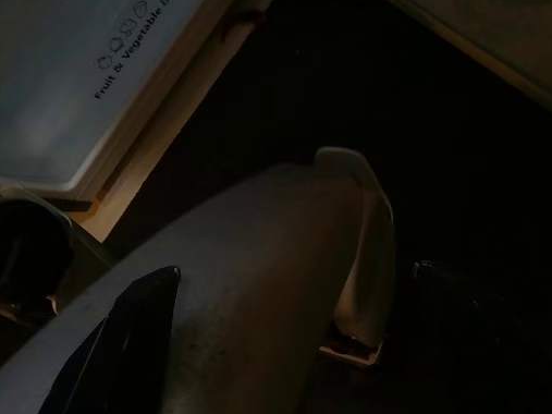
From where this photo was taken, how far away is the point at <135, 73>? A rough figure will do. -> About 22 inches.
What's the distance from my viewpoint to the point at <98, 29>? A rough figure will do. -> About 19 inches.
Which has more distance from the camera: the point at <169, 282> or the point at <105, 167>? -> The point at <105, 167>.
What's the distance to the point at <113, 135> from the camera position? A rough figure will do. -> About 24 inches.
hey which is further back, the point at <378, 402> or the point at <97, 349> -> The point at <378, 402>.
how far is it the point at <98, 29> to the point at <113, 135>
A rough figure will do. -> About 6 inches.
